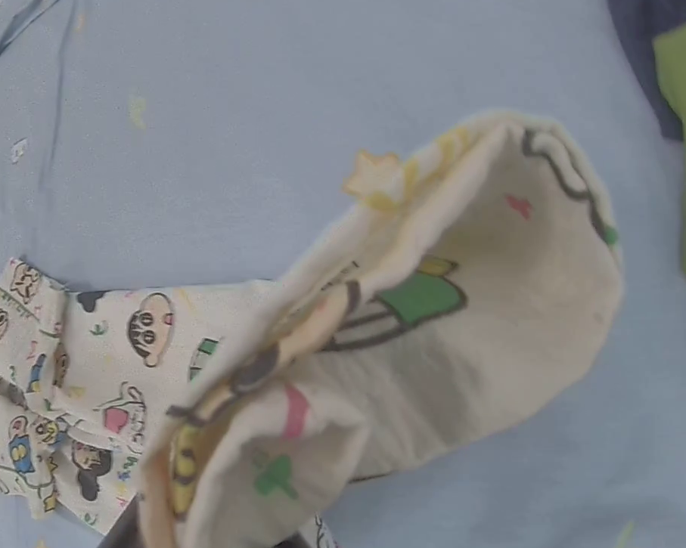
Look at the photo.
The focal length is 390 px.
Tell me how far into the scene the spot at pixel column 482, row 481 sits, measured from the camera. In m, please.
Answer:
That's 0.18m.
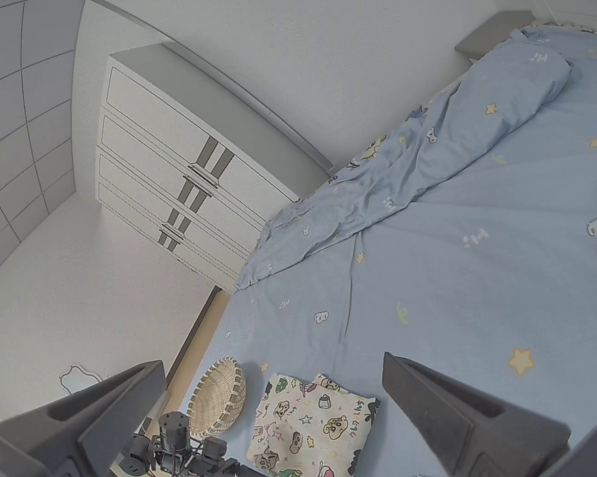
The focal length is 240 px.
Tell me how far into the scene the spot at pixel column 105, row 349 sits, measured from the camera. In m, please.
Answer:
That's 2.38m.
